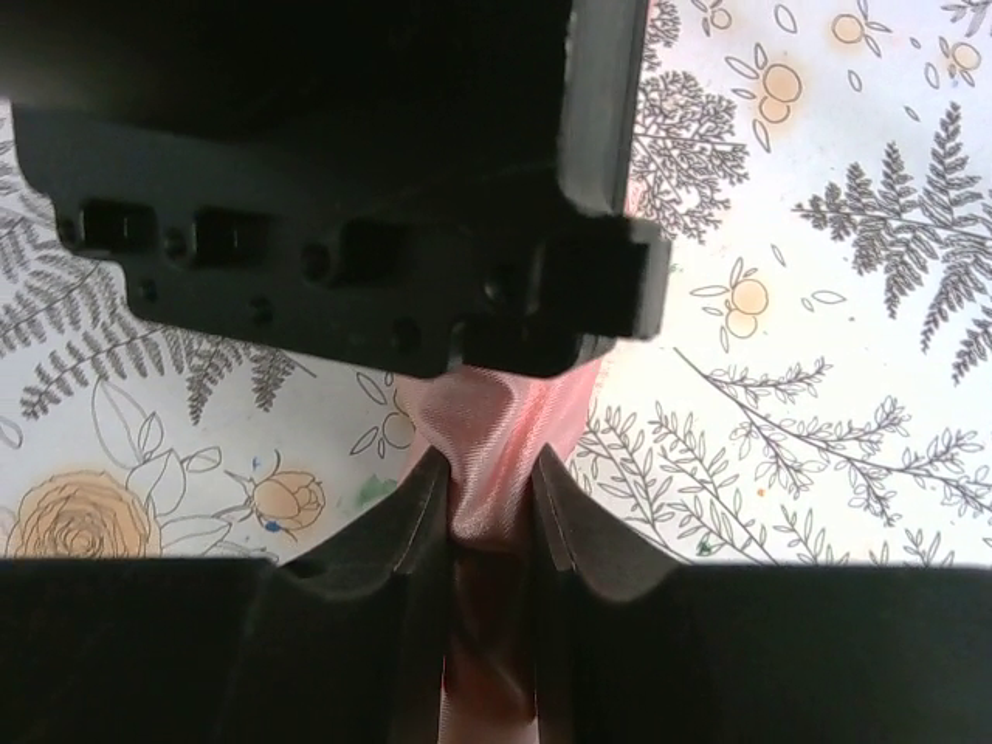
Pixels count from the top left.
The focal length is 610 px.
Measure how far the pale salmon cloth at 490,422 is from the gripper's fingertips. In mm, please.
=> 36 mm
